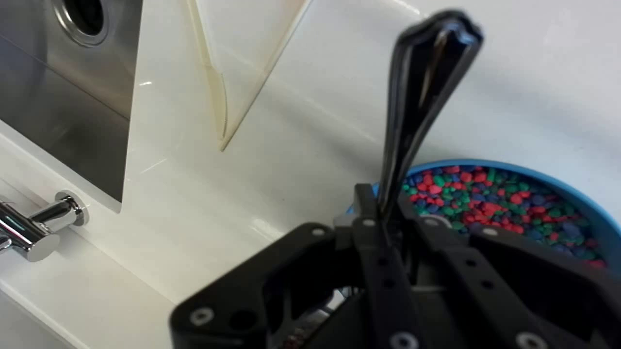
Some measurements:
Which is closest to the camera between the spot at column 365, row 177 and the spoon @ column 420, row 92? That's the spoon @ column 420, row 92.
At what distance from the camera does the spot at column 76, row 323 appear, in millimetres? Depth: 438 mm.
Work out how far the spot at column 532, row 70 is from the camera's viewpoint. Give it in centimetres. 21.6 cm, roughly.
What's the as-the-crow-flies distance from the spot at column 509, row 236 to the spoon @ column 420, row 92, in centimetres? Best guess: 5.7 cm.
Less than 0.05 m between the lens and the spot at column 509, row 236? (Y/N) N
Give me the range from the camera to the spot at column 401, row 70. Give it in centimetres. It's roughly 10.8 cm from the lens.
